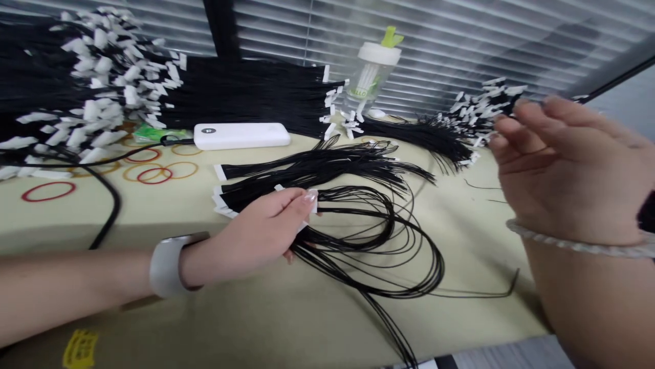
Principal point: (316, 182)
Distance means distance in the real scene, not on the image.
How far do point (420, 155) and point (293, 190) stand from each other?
0.334 m

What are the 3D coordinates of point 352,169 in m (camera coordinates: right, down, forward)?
(0.062, -0.030, 0.288)

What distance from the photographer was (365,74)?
1.227 ft

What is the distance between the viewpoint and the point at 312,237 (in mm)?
158

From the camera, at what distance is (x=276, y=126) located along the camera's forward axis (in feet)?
1.032

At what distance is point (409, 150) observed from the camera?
378mm

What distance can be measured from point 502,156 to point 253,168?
29.6 cm

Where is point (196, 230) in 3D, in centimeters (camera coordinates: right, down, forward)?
(-11.9, 6.2, 16.7)

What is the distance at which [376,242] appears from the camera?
0.605 feet

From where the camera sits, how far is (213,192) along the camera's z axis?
0.687ft

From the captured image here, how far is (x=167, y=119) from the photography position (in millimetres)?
280

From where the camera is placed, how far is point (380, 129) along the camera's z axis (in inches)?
15.19

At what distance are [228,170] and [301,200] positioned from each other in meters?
0.149

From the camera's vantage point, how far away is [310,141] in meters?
0.346

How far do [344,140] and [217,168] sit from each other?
0.262m

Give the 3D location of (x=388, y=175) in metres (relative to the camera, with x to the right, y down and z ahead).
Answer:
(0.129, -0.018, 0.300)
